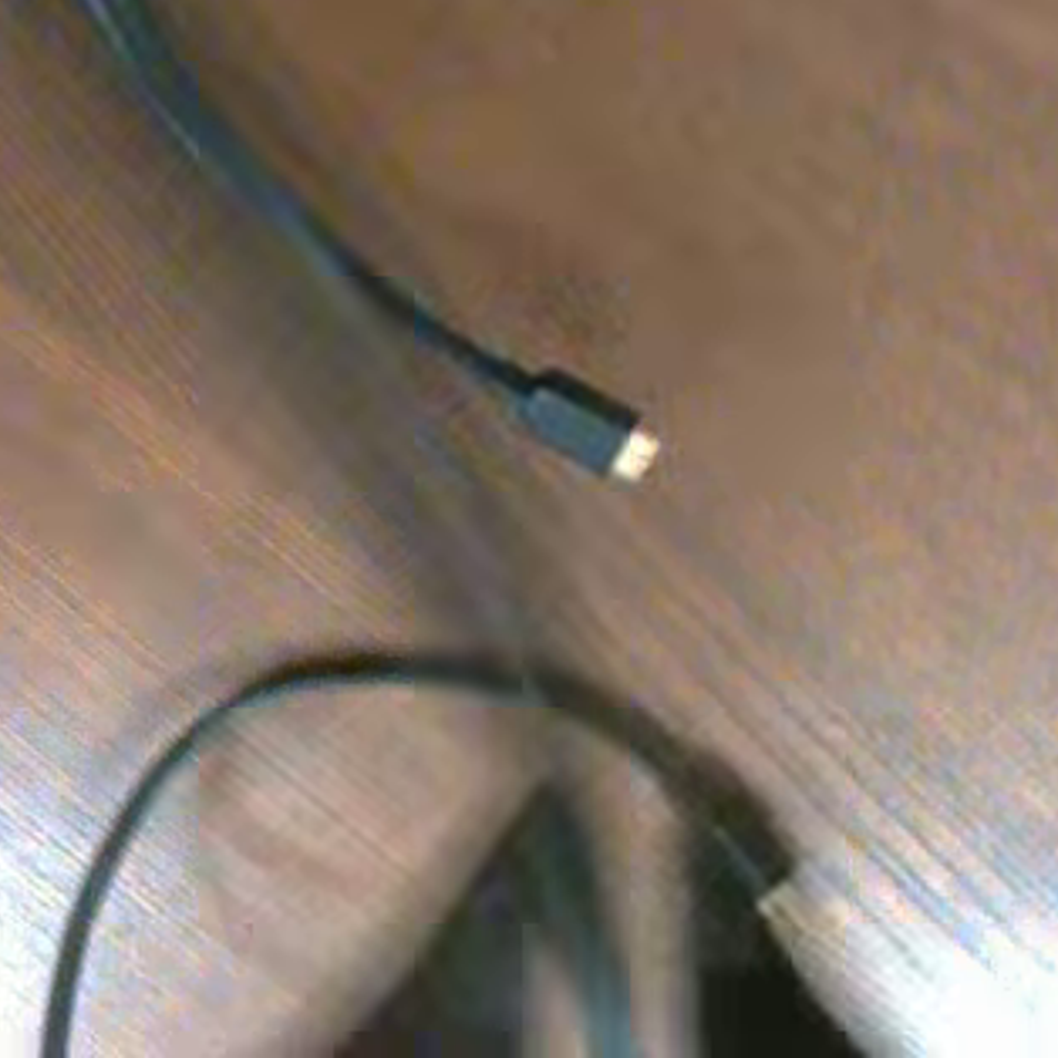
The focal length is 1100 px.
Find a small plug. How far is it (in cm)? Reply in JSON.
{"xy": [574, 416], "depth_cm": 23.6}
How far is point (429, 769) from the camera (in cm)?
26.2
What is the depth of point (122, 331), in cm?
25.6
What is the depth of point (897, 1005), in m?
0.254
